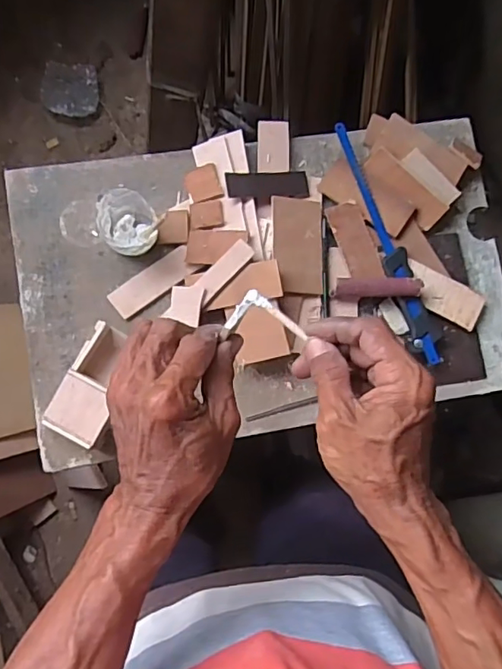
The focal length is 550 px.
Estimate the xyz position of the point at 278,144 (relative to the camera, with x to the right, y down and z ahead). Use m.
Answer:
(0.033, -0.225, 0.652)

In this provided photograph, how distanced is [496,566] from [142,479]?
1.06 meters

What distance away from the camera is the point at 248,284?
609 millimetres

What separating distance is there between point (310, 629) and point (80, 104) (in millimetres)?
1142

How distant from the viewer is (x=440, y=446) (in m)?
1.25

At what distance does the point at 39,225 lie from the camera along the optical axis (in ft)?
2.08

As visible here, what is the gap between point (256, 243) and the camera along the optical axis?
63.2 cm

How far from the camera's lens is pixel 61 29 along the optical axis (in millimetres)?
1210

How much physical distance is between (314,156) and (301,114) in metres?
0.45

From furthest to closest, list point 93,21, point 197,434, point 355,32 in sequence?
point 93,21
point 355,32
point 197,434

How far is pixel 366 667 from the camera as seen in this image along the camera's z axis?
0.36m

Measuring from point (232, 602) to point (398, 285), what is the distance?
15.04 inches

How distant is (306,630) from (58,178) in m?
0.54

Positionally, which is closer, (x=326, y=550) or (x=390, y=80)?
(x=326, y=550)

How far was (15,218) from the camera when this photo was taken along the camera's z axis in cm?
63.3

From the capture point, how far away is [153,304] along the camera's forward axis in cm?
63.0

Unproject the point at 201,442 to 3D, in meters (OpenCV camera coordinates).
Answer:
(-0.029, 0.063, 0.323)

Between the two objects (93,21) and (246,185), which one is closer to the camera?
(246,185)

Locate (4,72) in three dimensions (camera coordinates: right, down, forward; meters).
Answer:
(-0.535, -0.568, 1.199)

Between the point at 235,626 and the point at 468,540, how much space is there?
2.986ft

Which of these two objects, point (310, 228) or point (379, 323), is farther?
point (310, 228)

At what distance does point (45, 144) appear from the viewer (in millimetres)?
1205

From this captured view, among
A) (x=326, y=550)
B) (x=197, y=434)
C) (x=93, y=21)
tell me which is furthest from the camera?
(x=93, y=21)
